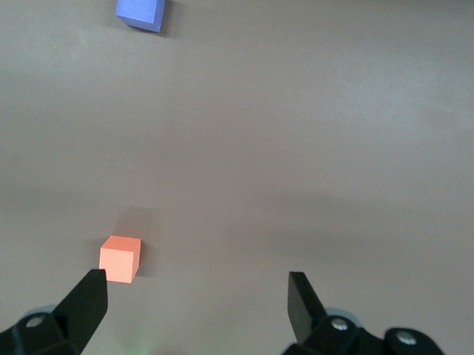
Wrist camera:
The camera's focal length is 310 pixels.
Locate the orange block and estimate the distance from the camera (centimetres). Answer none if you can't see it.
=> (x=120, y=259), 55.5 centimetres
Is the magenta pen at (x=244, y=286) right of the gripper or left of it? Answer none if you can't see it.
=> none
